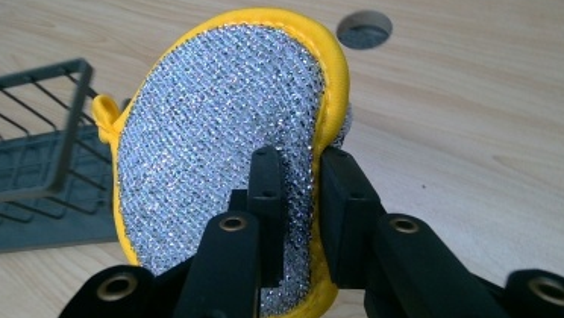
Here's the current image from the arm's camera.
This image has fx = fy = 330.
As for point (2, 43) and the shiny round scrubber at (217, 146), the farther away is point (2, 43).
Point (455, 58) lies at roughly twenty-seven centimetres from the camera.
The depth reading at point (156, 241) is eleven centimetres.
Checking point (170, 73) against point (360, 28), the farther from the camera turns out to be point (360, 28).
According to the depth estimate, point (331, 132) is ten centimetres from the camera.
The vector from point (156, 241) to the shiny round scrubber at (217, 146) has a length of four centimetres.
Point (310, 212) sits nine centimetres from the camera.
